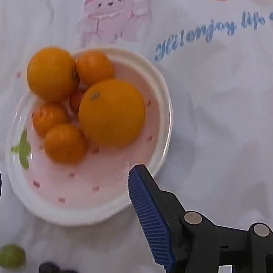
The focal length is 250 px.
closest to cam between the spot at (152, 101) and the spot at (118, 18)?
(A) the spot at (152, 101) (B) the spot at (118, 18)
(A)
closest to cam between the spot at (169, 10) and the spot at (197, 200)?
(A) the spot at (169, 10) (B) the spot at (197, 200)
(B)
depth from camera for the green grape at (11, 255)
(A) 23 centimeters (B) 14 centimeters
(A)
Estimate the true distance between the green grape at (11, 255) and the spot at (218, 85).
(A) 15 centimeters (B) 48 centimeters (C) 86 centimeters (D) 27 centimeters
(D)
Guess how far the spot at (125, 193) is from the lens.
(A) 22 centimeters (B) 45 centimeters (C) 15 centimeters (D) 31 centimeters
(A)
Camera-to-spot at (218, 85) range?
(A) 21 centimeters (B) 44 centimeters
(A)
What's the z-distance of the spot at (168, 189) from the camera?
(A) 21 centimeters (B) 10 centimeters
(A)
What is the distance between the spot at (197, 200) and the spot at (168, 189), measured point to point? In centimetres, please. Roughly is fine.
3 centimeters
